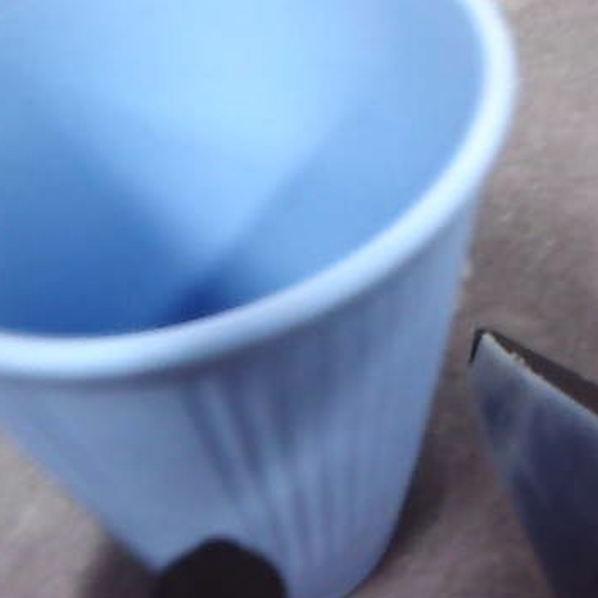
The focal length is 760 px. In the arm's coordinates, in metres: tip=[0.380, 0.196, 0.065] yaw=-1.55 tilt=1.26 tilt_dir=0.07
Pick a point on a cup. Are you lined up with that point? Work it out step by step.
Cup: pixel (177, 219)
Going straight down, the gripper lands at: (240, 491)
Offset right in the picture ≈ -0.005 m
Offset up in the picture ≈ 0.028 m
Picture right, in the arm's axes = (cos(yaw), sin(yaw)) = (cos(-1.55), sin(-1.55)) = (0.021, -1.000)
Picture up, in the arm's axes = (-sin(yaw), cos(yaw)) = (1.000, 0.021)
Move = offset right · picture right + offset up · picture up = -0.005 · (0.021, -1.000) + 0.028 · (1.000, 0.021) = (0.028, 0.006) m
Target = tip + move = (0.380, 0.196) + (0.028, 0.006) = (0.408, 0.202) m
Length of the move = √(0.028² + 0.006²) = 0.029 m
Lined up (within 0.02 m)? 0.029 ≥ 0.02, so no
